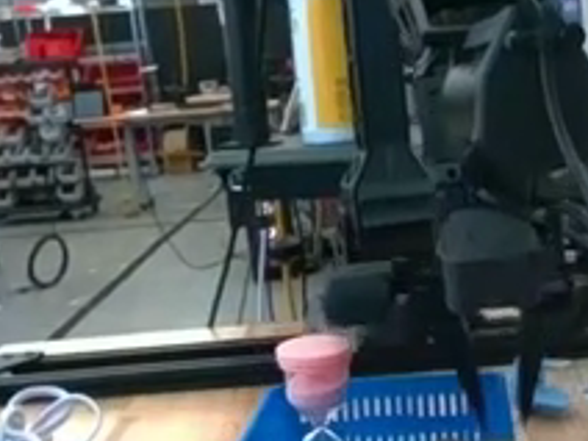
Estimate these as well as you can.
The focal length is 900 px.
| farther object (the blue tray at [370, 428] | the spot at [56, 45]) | The spot at [56, 45] |
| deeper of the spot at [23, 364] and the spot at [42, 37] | The spot at [42, 37] |
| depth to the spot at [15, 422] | 0.65 metres |
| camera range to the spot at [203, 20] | 5.11 metres |
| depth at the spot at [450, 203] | 0.48 metres |
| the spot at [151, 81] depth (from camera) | 5.13 metres |
